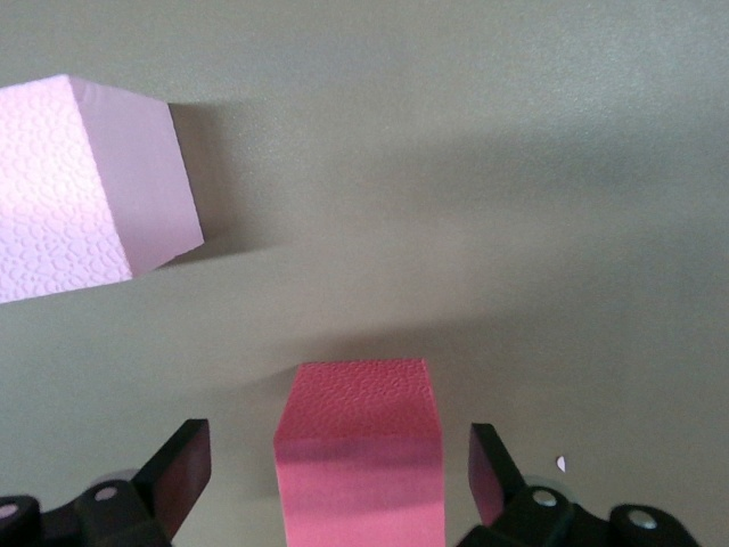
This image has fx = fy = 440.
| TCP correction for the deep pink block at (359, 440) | 0.3 inches to the right / 0.4 inches up |
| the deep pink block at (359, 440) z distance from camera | 5.7 inches |
